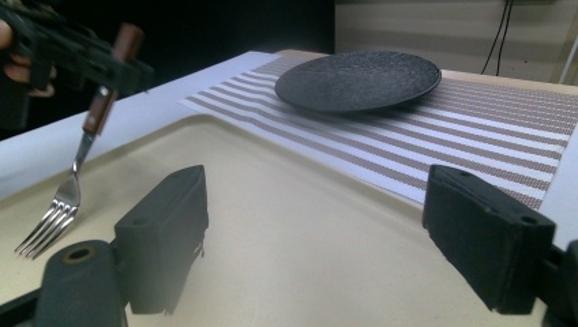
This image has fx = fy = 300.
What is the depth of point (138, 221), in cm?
6.1
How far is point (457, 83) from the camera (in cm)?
37.5
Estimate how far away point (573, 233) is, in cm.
17.9
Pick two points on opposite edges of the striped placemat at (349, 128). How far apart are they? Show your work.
Physical size ~ 42.0 cm
Edge pixels: (189, 106), (560, 157)
Size in pixels = sqrt((560 - 189)**2 + (157 - 106)**2) = 374 px
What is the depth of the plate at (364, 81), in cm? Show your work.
Physical size ~ 20.2 cm
Edge pixels: (275, 87), (441, 75)
Size in pixels = sqrt((441 - 275)**2 + (87 - 75)**2) = 166 px
Distance = focal length * physical size / size in pixels = 300 * 20.2 / 166 = 36.5 cm
